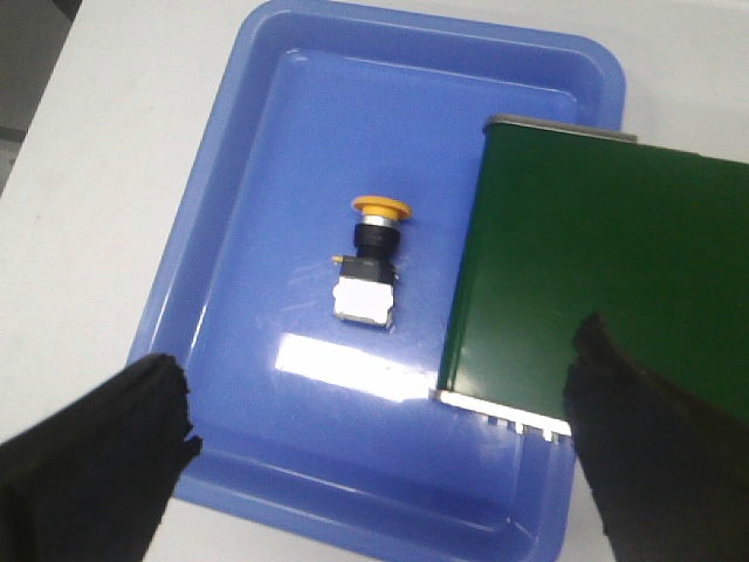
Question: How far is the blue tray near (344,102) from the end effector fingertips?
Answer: The gap is 323 mm.

